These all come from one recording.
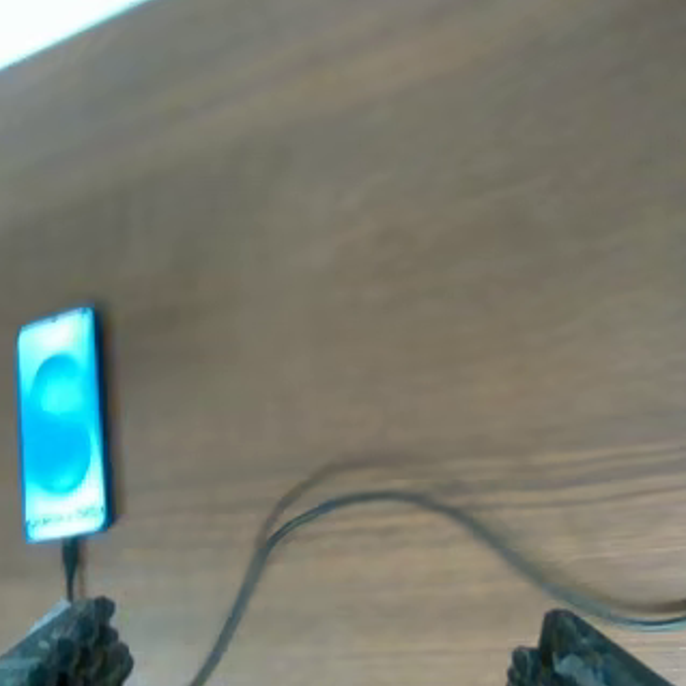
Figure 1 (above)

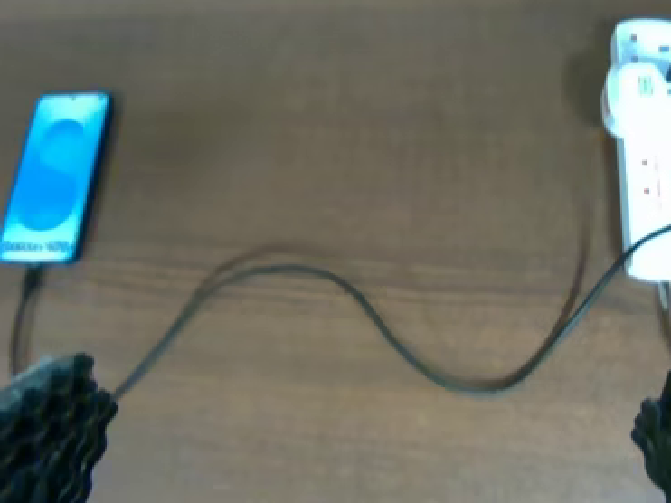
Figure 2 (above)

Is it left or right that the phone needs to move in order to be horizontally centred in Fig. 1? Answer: Right
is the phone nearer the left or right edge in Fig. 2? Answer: Left
